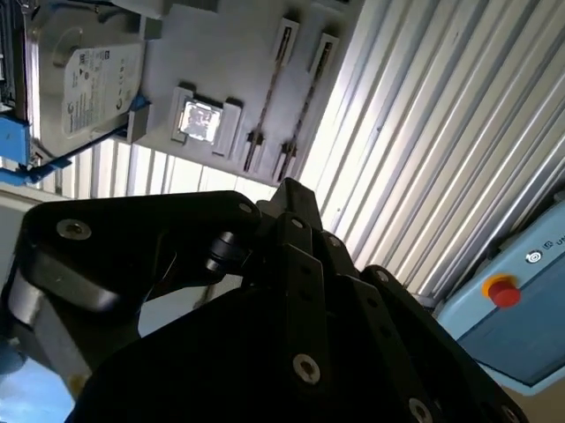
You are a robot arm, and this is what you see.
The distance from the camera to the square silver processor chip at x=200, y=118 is 0.335m.
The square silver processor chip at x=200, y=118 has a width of 0.037m.
